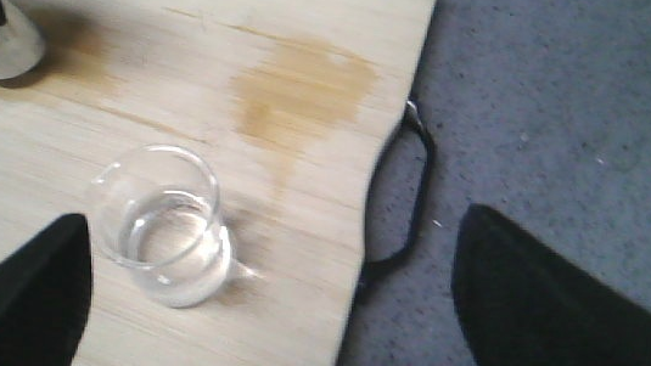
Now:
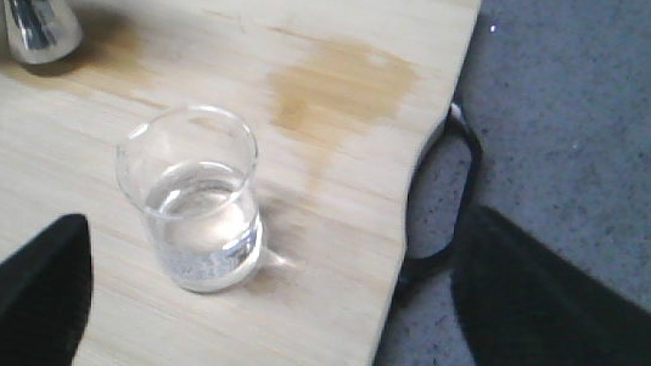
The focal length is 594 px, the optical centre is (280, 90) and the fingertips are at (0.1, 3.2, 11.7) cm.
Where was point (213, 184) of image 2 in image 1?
[181, 203]
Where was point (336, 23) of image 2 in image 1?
[296, 19]
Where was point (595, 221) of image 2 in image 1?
[539, 214]
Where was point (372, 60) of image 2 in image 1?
[333, 59]
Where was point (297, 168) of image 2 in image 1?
[262, 177]
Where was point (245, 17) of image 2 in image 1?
[206, 15]
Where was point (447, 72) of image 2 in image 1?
[404, 70]
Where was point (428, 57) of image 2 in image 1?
[387, 54]
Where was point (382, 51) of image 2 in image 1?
[342, 49]
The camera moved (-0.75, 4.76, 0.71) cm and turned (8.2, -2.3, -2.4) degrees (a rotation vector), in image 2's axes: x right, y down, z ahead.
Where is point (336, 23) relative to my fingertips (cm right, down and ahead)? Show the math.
Same point in image 1: (296, 19)
Lens distortion: small
With the camera's turn undone = (296, 19) rotated by (-8.2, 2.3, 2.4) degrees = (321, 106)
Disparity in y = 106 - 23 = 83 px
Pixels from centre = 106 - 90 = 16 px
Depth = (focal length × move down - pixels from centre × move ahead) / disparity = (594 × 4.76 - 16 × 0.71) / 83 = (2827.44 - 11.36) / 83 = 2816.08 / 83 = 33.9 cm
Right of the camera = (x - centre x) × depth / focal length = (336 - 280) × 33.9 / 594 = 3.2 cm
Down from the camera = (y - centre y) × depth / focal length = (23 - 90) × 33.9 / 594 = -3.8 cm
From the fingertips = (right, down, depth) - fingertips = (3.2, -3.8, 33.9) - (0.1, 3.2, 11.7) = (3.1, -7.0, 22.2) cm
Would the fingertips close on that exact spot? no
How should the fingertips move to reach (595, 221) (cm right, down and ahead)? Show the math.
Same point in image 1: (539, 214)
Lens distortion: small
With the camera's turn undone = (539, 214) rotated by (-8.2, 2.3, 2.4) degrees = (572, 322)
Disparity in y = 322 - 221 = 101 px
Pixels from centre = 322 - 90 = 232 px
Depth = (focal length × move down - pixels from centre × move ahead) / disparity = (594 × 4.76 - 232 × 0.71) / 101 = (2827.44 - 164.72) / 101 = 2662.72 / 101 = 26.4 cm
Right of the camera = (x - centre x) × depth / focal length = (595 - 280) × 26.4 / 594 = 14.0 cm
Down from the camera = (y - centre y) × depth / focal length = (221 - 90) × 26.4 / 594 = 5.8 cm
From the fingertips = (right, down, depth) - fingertips = (14.0, 5.8, 26.4) - (0.1, 3.2, 11.7) = (13.9, 2.6, 14.7) cm
Would the fingertips close on that exact spot? no
